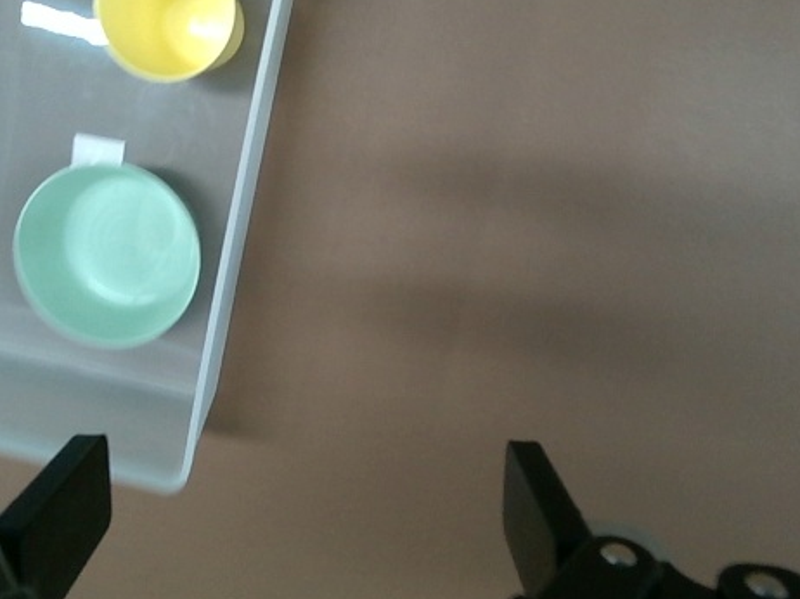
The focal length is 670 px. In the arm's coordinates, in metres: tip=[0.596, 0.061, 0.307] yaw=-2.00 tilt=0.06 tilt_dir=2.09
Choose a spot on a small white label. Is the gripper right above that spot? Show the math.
Small white label: at (90, 148)
Going straight down, the gripper lands at: (352, 254)
Offset right in the image ≈ -0.179 m
Offset up in the image ≈ 0.077 m
Image right, in the arm's axes = (cos(yaw), sin(yaw)) = (cos(-2.00), sin(-2.00)) = (-0.416, -0.909)
Image up, in the arm's axes = (-sin(yaw), cos(yaw)) = (0.909, -0.416)
Move = offset right · image right + offset up · image up = -0.179 · (-0.416, -0.909) + 0.077 · (0.909, -0.416) = (0.144, 0.131) m
Goal = tip + move = (0.596, 0.061) + (0.144, 0.131) = (0.740, 0.192) m
Length of the move = √(0.144² + 0.131²) = 0.195 m
Lined up (within 0.02 m)? 0.195 ≥ 0.02, so no
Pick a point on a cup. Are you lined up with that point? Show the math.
Cup: at (167, 9)
Going straight down, the gripper lands at: (352, 254)
Offset right in the image ≈ -0.118 m
Offset up in the image ≈ 0.167 m
Image right, in the arm's axes = (cos(yaw), sin(yaw)) = (cos(-2.00), sin(-2.00)) = (-0.416, -0.909)
Image up, in the arm's axes = (-sin(yaw), cos(yaw)) = (0.909, -0.416)
Move = offset right · image right + offset up · image up = -0.118 · (-0.416, -0.909) + 0.167 · (0.909, -0.416) = (0.201, 0.038) m
Goal = tip + move = (0.596, 0.061) + (0.201, 0.038) = (0.797, 0.099) m
Length of the move = √(0.201² + 0.038²) = 0.205 m
Lined up (within 0.02 m)? 0.205 ≥ 0.02, so no
